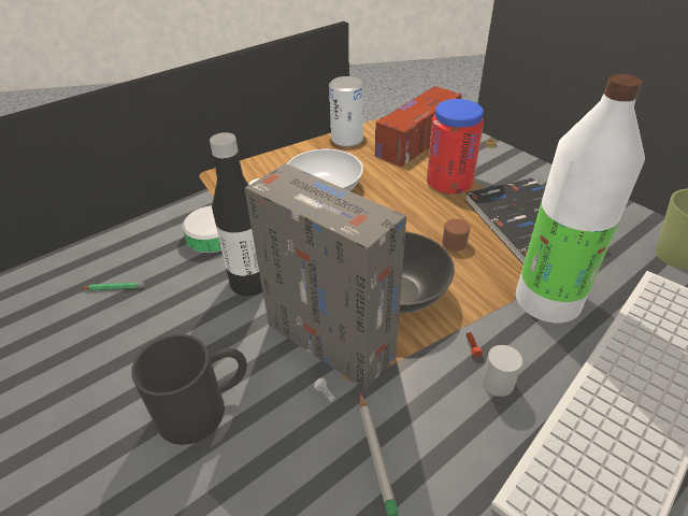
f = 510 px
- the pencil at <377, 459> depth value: 533 mm
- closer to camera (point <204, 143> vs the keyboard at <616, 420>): the keyboard at <616, 420>
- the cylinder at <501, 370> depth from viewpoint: 568 mm
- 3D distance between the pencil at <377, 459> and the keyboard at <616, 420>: 262 mm
